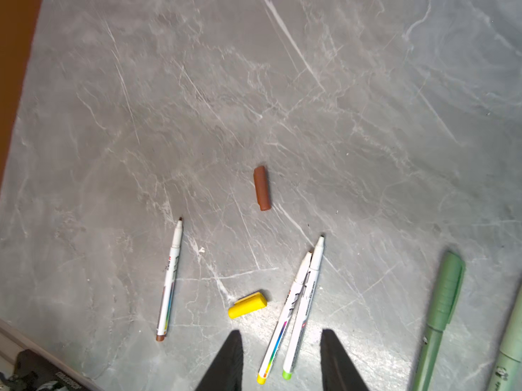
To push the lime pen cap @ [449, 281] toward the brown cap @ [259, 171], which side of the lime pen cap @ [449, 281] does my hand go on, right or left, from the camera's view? Right.
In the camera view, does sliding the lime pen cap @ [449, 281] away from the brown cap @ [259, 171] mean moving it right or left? Right.
